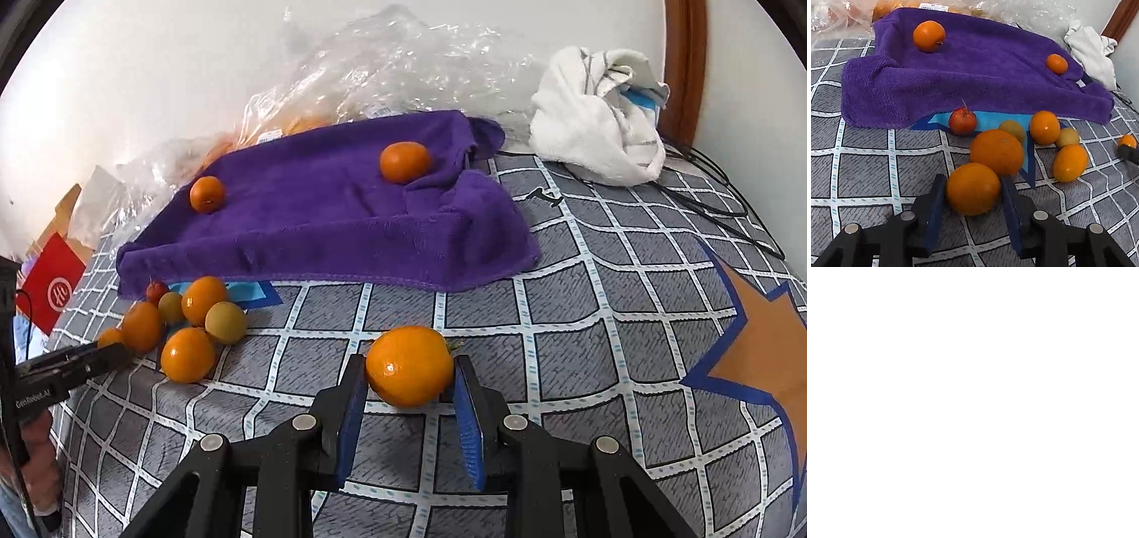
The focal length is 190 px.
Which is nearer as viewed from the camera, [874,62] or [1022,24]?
[874,62]

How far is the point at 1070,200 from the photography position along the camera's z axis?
0.485 ft

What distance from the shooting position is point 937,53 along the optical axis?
0.764 ft

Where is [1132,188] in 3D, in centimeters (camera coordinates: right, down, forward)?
(21.7, 7.6, 18.7)

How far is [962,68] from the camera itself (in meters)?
0.226

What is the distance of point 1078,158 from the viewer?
6.05 inches

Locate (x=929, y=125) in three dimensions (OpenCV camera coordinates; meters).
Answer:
(-0.038, -0.007, 0.158)

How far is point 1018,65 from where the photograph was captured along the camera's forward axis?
282 millimetres

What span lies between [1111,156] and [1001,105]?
0.176 m

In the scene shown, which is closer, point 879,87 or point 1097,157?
point 879,87

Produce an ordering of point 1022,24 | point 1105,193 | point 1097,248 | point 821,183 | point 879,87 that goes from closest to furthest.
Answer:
1. point 1097,248
2. point 821,183
3. point 879,87
4. point 1105,193
5. point 1022,24

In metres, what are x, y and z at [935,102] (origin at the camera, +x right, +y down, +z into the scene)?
(-0.033, -0.026, 0.157)

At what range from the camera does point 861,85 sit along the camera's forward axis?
0.122 metres

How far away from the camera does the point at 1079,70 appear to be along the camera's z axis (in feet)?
1.018

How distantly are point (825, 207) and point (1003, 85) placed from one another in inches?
6.86

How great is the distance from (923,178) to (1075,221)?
13.2 centimetres

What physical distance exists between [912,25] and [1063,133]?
0.868 feet

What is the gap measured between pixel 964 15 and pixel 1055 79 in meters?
0.193

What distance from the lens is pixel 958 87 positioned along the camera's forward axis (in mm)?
157

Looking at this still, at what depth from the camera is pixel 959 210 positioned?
0.105 metres

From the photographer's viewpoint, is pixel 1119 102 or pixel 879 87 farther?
pixel 1119 102

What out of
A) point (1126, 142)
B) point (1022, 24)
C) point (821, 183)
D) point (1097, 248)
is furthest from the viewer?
point (1022, 24)

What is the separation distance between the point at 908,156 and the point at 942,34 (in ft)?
0.543
